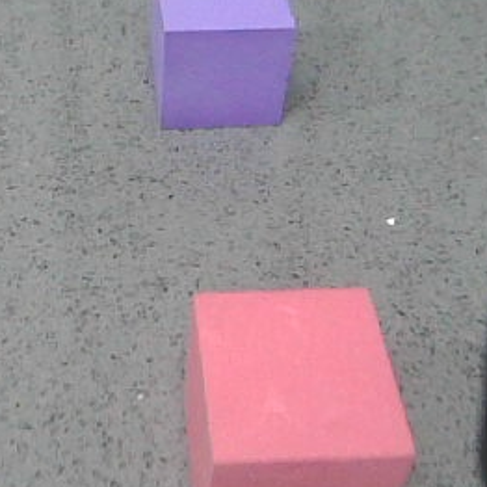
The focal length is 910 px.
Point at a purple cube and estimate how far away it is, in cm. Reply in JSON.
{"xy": [223, 23], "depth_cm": 41.2}
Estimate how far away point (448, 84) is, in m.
0.485
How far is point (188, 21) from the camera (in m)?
0.412
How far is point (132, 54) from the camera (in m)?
0.490
